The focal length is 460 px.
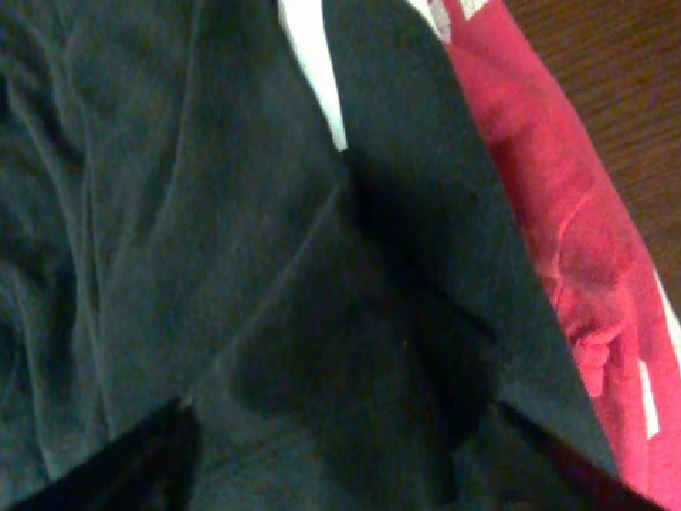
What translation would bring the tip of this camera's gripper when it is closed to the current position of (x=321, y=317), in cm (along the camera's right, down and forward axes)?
(-0.4, -1.9, 2.4)

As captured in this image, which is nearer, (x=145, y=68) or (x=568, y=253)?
(x=568, y=253)

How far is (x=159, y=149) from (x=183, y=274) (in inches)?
1.59

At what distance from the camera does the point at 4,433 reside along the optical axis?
0.486 feet

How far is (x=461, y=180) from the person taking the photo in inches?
4.25

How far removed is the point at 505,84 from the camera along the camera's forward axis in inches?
4.65

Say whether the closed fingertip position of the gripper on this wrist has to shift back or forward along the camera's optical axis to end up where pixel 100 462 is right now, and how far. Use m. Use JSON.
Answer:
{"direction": "back", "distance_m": 0.030}

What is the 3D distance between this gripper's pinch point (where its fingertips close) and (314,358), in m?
0.025

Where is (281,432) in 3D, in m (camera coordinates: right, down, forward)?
(-0.015, 0.045, 0.118)

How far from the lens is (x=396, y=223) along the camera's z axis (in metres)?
0.117

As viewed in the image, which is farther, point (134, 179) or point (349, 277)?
point (134, 179)

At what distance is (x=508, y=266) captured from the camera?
10.5 centimetres

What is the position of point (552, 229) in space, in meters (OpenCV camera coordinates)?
(0.052, -0.006, 0.113)

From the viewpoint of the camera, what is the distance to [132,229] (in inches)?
5.49

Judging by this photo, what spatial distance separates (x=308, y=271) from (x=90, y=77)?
0.335 feet

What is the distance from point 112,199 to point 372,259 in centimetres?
8.6

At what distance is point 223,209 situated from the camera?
0.430 feet

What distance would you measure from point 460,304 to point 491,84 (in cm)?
5.7

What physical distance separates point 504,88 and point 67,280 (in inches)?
5.71

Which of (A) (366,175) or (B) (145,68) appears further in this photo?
(B) (145,68)

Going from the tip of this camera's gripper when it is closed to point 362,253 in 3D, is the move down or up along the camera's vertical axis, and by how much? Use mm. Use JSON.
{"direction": "up", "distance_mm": 35}

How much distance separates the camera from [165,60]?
143mm

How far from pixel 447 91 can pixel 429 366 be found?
0.067 meters

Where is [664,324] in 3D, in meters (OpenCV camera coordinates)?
(0.083, 0.018, 0.117)

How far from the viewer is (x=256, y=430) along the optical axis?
0.118m
